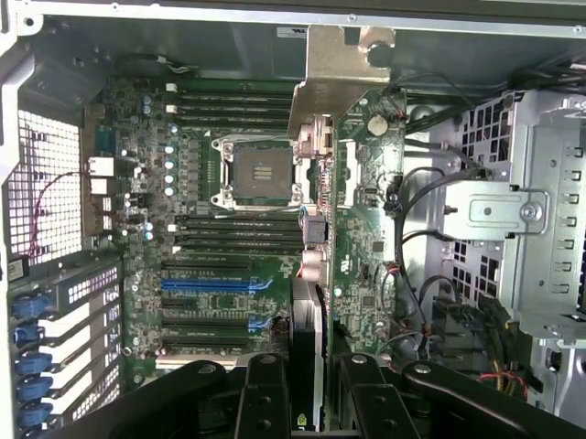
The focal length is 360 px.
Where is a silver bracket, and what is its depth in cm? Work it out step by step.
Pixel: (482, 210)
Opposite edges: (444, 210), (545, 210)
Size in the image = 545 − 444 = 101 px
True size ≈ 8.3 cm
Depth = focal length × true size ÷ size in the image = 360 × 8.3 ÷ 101 = 29.6 cm
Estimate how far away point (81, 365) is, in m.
0.297
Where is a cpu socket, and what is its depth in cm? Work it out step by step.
Pixel: (263, 177)
Opposite edges: (220, 172), (306, 172)
Size in the image = 306 − 220 = 86 px
True size ≈ 8.5 cm
Depth = focal length × true size ÷ size in the image = 360 × 8.5 ÷ 86 = 35.6 cm
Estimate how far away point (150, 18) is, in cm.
20.8
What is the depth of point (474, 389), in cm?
9.1
